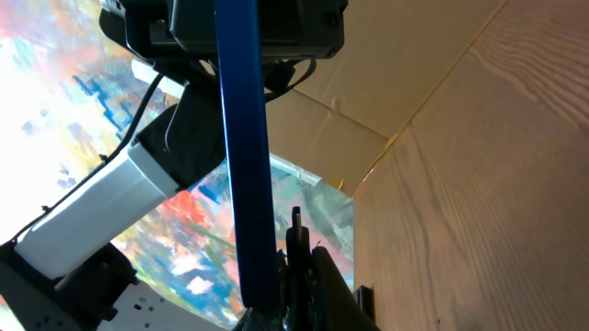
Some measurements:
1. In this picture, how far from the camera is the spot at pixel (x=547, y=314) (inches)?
From where the picture was taken, the spot at pixel (x=547, y=314) is about 10 inches away.
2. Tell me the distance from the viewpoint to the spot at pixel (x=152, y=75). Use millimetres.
The distance from the camera to the spot at pixel (x=152, y=75) is 813 millimetres.
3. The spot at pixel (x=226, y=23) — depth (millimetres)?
Along the camera's viewing axis, the spot at pixel (x=226, y=23) is 56 millimetres out.
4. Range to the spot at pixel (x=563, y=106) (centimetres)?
From the viewpoint of this photo, the spot at pixel (x=563, y=106) is 35 centimetres away.
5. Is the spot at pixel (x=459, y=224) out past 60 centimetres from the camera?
No
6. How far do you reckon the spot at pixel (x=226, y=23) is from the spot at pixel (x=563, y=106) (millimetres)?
The distance from the spot at pixel (x=226, y=23) to the spot at pixel (x=563, y=106) is 444 millimetres.
